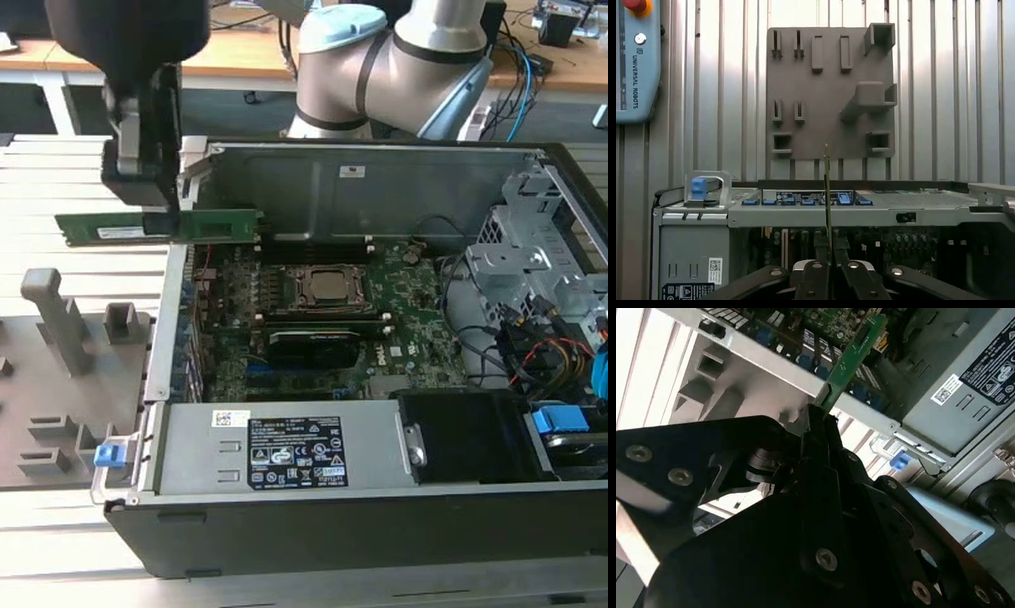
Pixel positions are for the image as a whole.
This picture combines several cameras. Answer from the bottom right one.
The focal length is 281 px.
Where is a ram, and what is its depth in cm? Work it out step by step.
Location: (856, 348)
Edges: (841, 354), (859, 367)
Span in pixels = √((859 − 841)² + (367 − 354)²) = 22 px
Real span ≈ 1.3 cm
Depth = focal length × real span ÷ span in pixels = 281 × 1.3 ÷ 22 = 16.6 cm
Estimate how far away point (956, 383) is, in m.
0.226
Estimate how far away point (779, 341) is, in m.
0.251
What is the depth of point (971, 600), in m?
0.079
